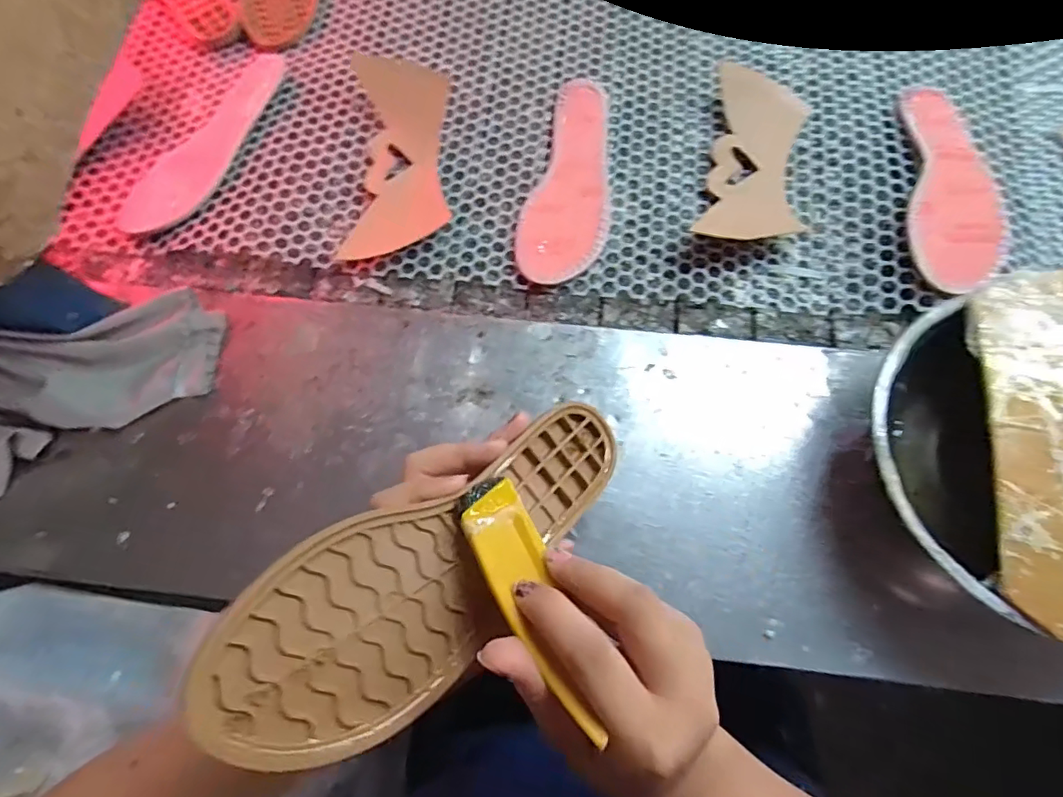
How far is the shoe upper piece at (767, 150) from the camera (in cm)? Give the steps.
Opposite edges: (755, 69), (727, 240)
Real span ≈ 16.5 cm
Span in pixels = √((755 − 727)² + (240 − 69)²) = 173 px
Focal length ≈ 530 px
Distance = focal length × real span / span in pixels = 530 × 16.5 / 173 = 50.5 cm
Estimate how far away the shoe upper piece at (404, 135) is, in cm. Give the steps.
Opposite edges: (400, 59), (383, 255)
Real span ≈ 19.1 cm
Span in pixels = √((400 − 383)² + (255 − 59)²) = 197 px
Distance = focal length × real span / span in pixels = 530 × 19.1 / 197 = 51.4 cm
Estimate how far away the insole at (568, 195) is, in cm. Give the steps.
Opposite edges: (599, 86), (535, 284)
Real span ≈ 19.8 cm
Span in pixels = √((599 − 535)² + (284 − 86)²) = 208 px
Distance = focal length × real span / span in pixels = 530 × 19.8 / 208 = 50.5 cm
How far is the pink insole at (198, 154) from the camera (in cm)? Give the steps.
Opposite edges: (285, 65), (123, 232)
Real span ≈ 23.4 cm
Span in pixels = √((285 − 123)² + (232 − 65)²) = 233 px
Distance = focal length × real span / span in pixels = 530 × 23.4 / 233 = 53.2 cm
